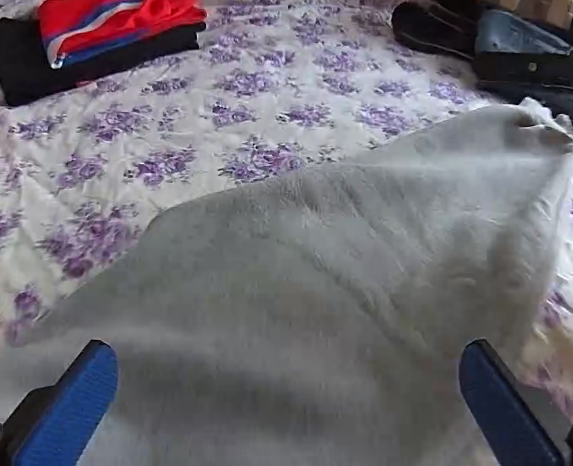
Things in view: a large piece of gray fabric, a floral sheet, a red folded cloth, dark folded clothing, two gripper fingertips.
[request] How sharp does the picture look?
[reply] Somewhat soft and blurry
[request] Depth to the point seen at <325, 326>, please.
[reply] Approximately 23.0 cm.
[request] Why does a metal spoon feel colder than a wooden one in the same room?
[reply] Metal conducts heat away from your hand faster than wood does.
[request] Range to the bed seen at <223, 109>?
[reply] Approximately 42.0 cm.
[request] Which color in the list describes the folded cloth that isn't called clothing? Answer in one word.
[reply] Red
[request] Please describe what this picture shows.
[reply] A large piece of gray fabric is spread over a white sheet with purple flowers, with folded clothes behind it and two blue gripper tips in the lower corners.
